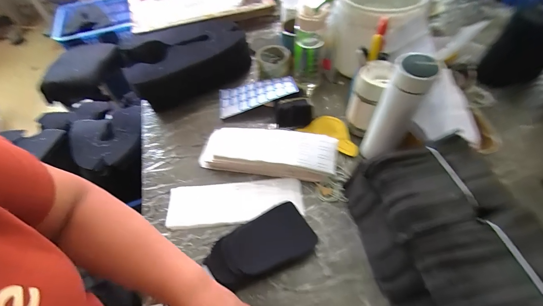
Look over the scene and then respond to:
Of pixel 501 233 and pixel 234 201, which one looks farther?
pixel 234 201

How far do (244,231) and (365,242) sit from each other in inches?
8.31

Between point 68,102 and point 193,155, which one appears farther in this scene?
point 68,102

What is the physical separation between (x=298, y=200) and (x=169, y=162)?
0.304 metres

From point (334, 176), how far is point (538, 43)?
56.5cm

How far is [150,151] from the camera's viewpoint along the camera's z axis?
0.582 metres

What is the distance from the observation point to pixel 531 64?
0.598 meters

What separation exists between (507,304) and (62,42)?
1.706 metres

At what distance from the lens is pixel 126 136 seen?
27.95 inches

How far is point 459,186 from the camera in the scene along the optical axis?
30.9cm

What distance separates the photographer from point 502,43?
584 millimetres

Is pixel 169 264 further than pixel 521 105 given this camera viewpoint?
No

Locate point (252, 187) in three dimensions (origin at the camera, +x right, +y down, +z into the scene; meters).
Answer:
(-0.039, 0.072, 0.519)

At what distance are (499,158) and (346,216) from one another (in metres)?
0.347

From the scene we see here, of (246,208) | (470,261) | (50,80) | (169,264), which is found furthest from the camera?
(50,80)

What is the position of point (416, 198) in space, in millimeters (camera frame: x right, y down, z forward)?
(179, 56, 305)

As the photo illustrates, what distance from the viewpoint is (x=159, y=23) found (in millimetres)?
1140

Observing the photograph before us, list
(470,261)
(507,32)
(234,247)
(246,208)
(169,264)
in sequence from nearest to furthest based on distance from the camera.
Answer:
1. (470,261)
2. (169,264)
3. (234,247)
4. (246,208)
5. (507,32)

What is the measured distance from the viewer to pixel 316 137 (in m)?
0.536

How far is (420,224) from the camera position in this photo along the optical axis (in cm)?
29.5

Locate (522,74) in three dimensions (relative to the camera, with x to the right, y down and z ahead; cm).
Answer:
(62.4, -19.5, 61.5)

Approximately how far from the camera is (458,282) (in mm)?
259

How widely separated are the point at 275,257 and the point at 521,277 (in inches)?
11.47
